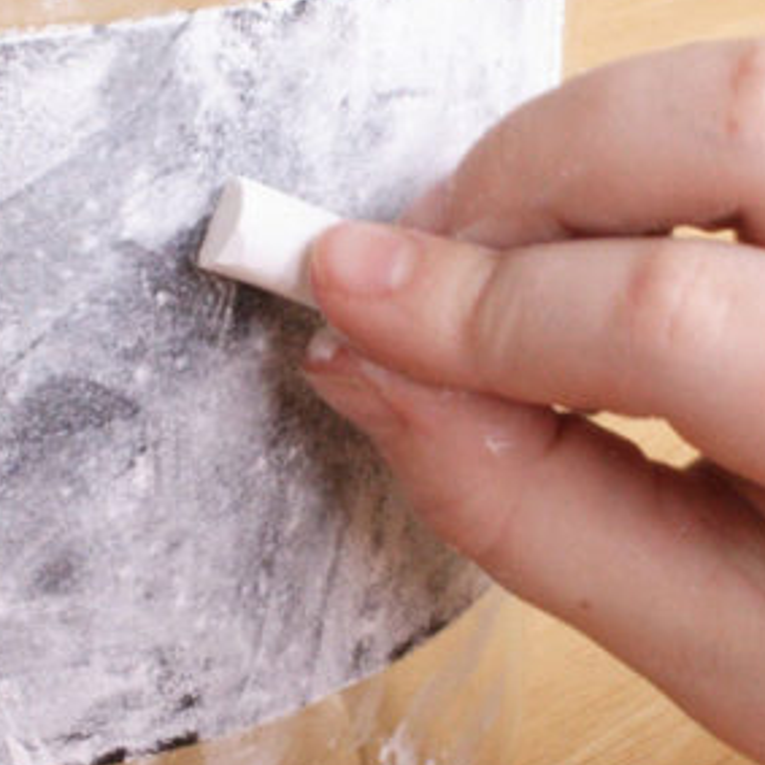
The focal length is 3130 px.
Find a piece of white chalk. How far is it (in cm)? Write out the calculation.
Position in the image: (263, 239)
Opposite edges: (212, 217), (306, 258)
Span in pixels = √((306 − 212)² + (258 − 217)²) = 103 px
True span ≈ 1.1 cm
Distance = focal length × true span ÷ span in pixels = 3130 × 1.1 ÷ 103 = 33.4 cm
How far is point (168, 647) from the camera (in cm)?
35.6
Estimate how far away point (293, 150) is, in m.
0.345
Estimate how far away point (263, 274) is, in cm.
34.1
